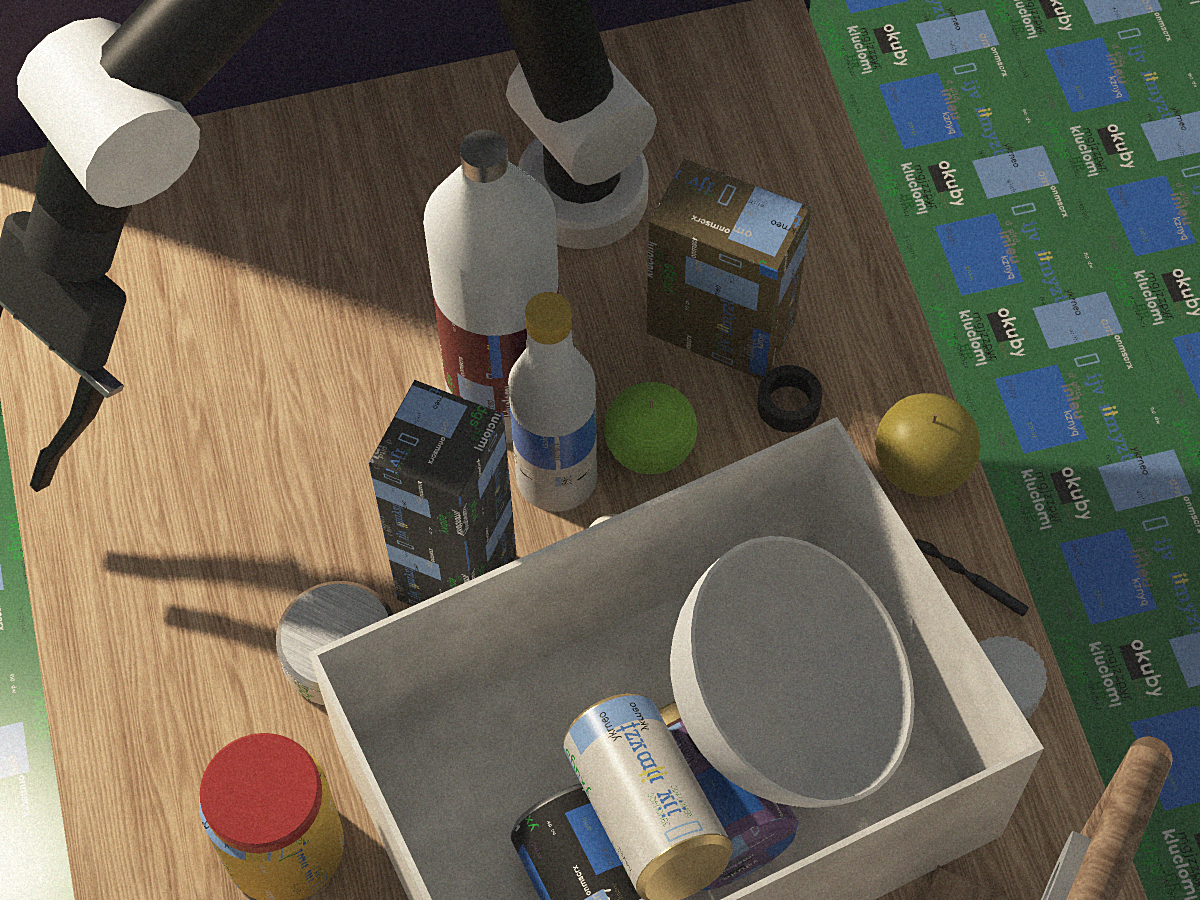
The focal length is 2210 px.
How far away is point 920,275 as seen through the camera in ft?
8.94

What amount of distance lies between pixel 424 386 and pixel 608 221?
330 millimetres

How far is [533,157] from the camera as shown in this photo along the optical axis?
5.694ft

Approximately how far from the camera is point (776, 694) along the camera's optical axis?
1.48 meters

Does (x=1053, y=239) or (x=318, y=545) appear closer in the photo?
(x=318, y=545)

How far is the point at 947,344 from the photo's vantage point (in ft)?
8.78

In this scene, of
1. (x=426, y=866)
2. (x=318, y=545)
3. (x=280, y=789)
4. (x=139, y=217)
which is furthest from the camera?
(x=139, y=217)

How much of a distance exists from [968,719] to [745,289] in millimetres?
346

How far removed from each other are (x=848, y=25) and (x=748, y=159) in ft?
3.92

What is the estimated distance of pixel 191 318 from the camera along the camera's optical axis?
67.28 inches

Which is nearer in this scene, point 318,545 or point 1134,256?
point 318,545

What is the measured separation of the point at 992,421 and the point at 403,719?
4.133 feet

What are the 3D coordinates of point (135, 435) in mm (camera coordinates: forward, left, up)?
(1661, 348, 11)

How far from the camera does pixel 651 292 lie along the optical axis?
1644 mm

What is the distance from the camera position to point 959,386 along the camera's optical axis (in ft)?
8.69

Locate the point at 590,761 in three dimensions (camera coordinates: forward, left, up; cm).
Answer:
(140.0, 0.6, -19.7)

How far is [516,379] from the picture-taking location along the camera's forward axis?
1.50 m
